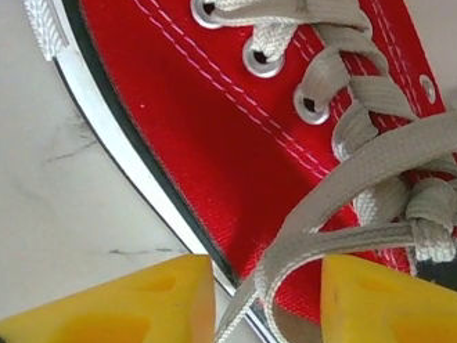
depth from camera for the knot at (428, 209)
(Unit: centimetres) 9.4 cm
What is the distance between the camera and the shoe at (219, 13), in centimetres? 11.9 cm
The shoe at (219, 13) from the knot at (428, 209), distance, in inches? 2.3 in
